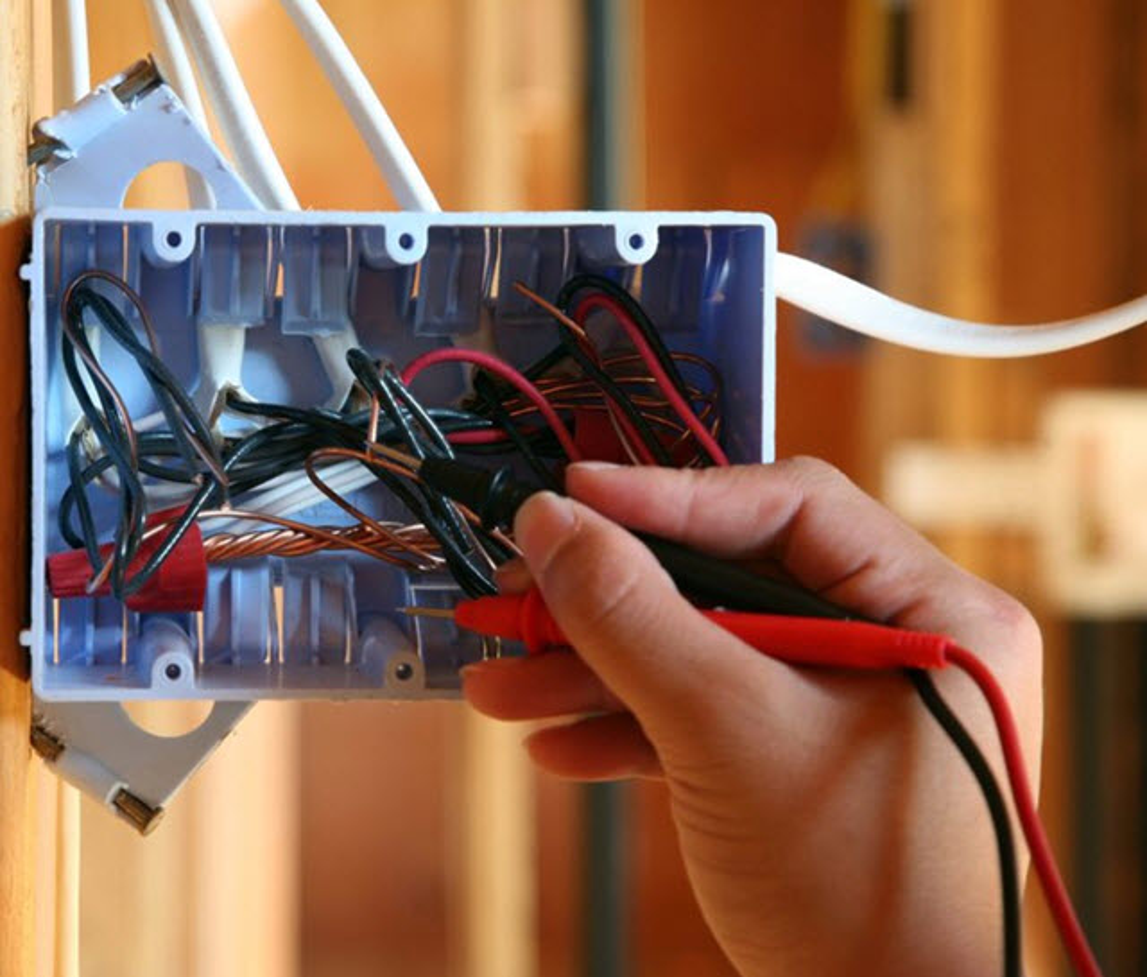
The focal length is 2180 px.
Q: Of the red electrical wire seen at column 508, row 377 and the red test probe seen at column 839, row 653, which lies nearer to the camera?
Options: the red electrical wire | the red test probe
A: the red test probe
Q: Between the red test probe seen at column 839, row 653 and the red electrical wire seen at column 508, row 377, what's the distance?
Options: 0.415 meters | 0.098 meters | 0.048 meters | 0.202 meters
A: 0.098 meters
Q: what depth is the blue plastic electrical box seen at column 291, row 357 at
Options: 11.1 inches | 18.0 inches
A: 18.0 inches
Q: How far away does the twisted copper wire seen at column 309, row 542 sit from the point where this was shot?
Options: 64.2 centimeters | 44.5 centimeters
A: 44.5 centimeters
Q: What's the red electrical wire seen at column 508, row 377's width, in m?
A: 0.003 meters.
